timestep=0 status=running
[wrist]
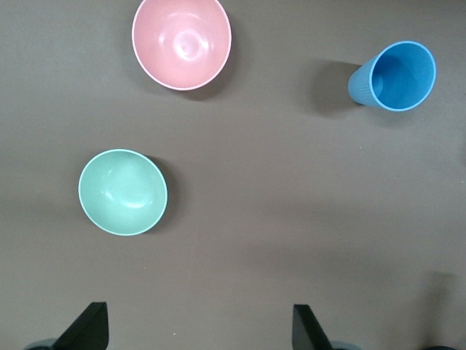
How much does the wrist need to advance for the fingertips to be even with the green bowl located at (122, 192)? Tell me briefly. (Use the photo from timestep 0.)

0.371 metres more.

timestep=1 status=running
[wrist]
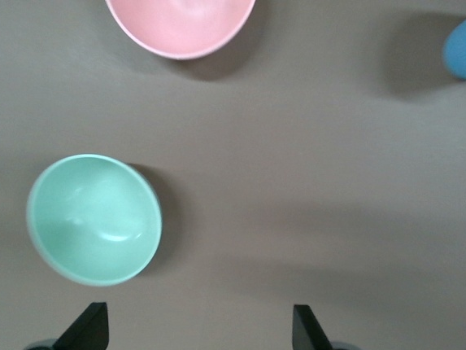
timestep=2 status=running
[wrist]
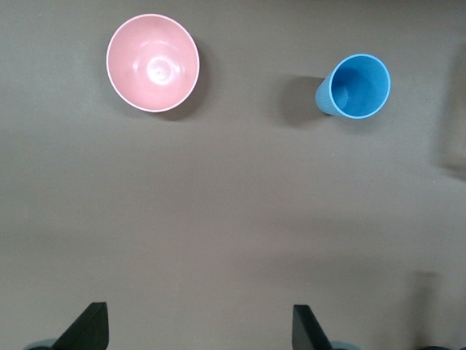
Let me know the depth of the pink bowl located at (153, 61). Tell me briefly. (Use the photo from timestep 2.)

I'd say 0.498 metres.

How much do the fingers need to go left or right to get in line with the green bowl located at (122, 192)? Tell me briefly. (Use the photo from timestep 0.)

Maybe 0.156 metres left.

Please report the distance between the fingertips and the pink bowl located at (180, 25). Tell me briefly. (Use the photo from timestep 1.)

It measures 0.276 metres.

